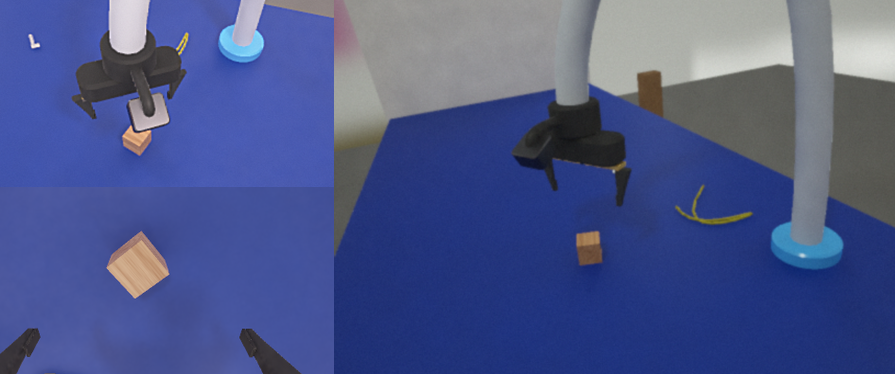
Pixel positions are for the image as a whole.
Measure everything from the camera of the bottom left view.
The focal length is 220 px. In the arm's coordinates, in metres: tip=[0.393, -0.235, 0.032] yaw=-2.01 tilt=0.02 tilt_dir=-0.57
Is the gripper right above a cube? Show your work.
Cube: at (137, 265)
Where the gripper would land: (139, 283)
Gap right in the image ≈ -0.002 m
Gap up in the image ≈ 0.013 m
Image right, in the arm's axes = (cos(yaw), sin(yaw)) = (cos(-2.01), sin(-2.01)) = (-0.425, -0.905)
Image up, in the arm's axes = (-sin(yaw), cos(yaw)) = (0.905, -0.425)
Move = gap right × image right + gap up × image up = -0.002 × (-0.425, -0.905) + 0.013 × (0.905, -0.425) = (0.013, -0.004) m
New position = tip + move = (0.393, -0.235) + (0.013, -0.004) = (0.406, -0.239) m
Length of the move = √(0.013² + (-0.004)²) = 0.014 m
Lined up (within 0.02 m)? 0.014 < 0.02, so yes
